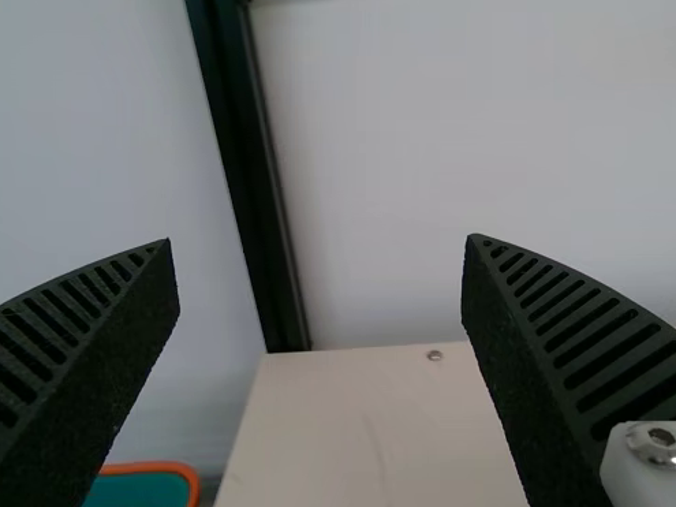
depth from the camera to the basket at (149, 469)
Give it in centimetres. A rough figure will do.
49

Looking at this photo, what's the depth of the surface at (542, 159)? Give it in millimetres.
482

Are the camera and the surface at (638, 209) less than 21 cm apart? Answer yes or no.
No

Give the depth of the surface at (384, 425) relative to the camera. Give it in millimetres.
439

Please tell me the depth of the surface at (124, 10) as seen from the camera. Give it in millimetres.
449

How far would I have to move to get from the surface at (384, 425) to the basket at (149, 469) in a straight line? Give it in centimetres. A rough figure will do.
22

